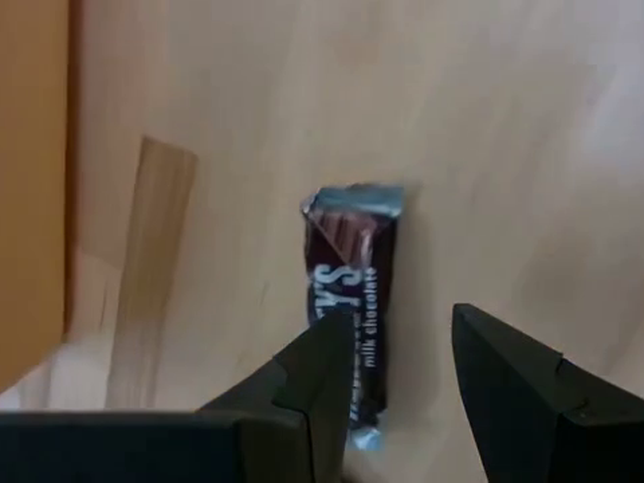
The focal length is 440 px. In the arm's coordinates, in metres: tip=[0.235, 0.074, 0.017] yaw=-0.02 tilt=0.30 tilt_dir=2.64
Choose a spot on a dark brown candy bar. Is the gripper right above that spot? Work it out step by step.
Dark brown candy bar: at (350, 213)
Where the gripper would land: (419, 290)
Error right in the picture ≈ -0.019 m
Error up in the picture ≈ 0.024 m
Picture right, in the arm's axes = (cos(yaw), sin(yaw)) = (cos(-0.02), sin(-0.02)) = (1.000, -0.020)
Picture up, in the arm's axes = (-sin(yaw), cos(yaw)) = (0.020, 1.000)
Move = error right × picture right + error up × picture up = -0.019 × (1.000, -0.020) + 0.024 × (0.020, 1.000) = (-0.019, 0.024) m
Target = tip + move = (0.235, 0.074) + (-0.019, 0.024) = (0.216, 0.098) m
Distance to move = √((-0.019)² + 0.024²) = 0.031 m
Lined up (within 0.02 m)? 0.031 ≥ 0.02, so no
